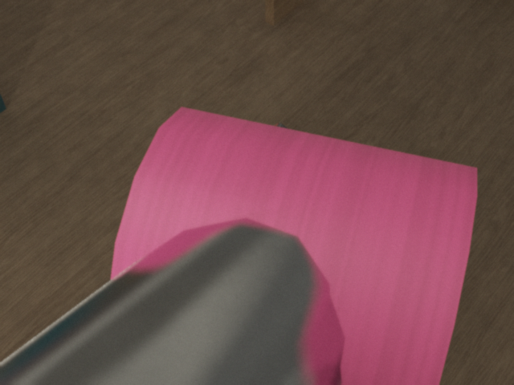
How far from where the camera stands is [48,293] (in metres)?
1.70

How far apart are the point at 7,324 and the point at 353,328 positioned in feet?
5.08

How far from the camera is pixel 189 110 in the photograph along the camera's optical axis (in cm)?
29.7

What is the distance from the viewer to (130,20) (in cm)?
230.1

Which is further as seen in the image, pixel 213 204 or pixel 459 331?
pixel 459 331

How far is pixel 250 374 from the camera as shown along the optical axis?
21.0cm

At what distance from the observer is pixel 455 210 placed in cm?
25.3

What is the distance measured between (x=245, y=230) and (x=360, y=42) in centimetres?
205.4

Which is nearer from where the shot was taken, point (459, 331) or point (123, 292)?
point (123, 292)

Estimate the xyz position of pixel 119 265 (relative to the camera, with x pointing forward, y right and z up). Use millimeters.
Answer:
(261, -48, -25)

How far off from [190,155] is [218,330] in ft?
0.26

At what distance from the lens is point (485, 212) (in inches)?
72.26

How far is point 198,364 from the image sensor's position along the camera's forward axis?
0.666 feet

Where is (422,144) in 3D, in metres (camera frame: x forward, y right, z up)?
(1.974, 0.436, 0.126)

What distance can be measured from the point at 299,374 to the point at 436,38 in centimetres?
213.9

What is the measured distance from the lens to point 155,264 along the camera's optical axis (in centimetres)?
23.7

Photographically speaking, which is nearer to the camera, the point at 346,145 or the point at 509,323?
the point at 346,145

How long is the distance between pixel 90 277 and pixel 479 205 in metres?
0.96

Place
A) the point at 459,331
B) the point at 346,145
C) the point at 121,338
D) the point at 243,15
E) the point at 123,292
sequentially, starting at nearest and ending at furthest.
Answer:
the point at 121,338, the point at 123,292, the point at 346,145, the point at 459,331, the point at 243,15

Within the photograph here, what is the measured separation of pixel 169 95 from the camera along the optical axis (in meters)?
2.10

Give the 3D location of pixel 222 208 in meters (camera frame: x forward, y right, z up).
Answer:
(0.257, -0.012, -0.005)

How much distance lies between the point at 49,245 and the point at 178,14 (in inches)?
35.28

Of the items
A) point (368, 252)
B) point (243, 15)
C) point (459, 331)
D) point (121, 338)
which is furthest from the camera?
point (243, 15)
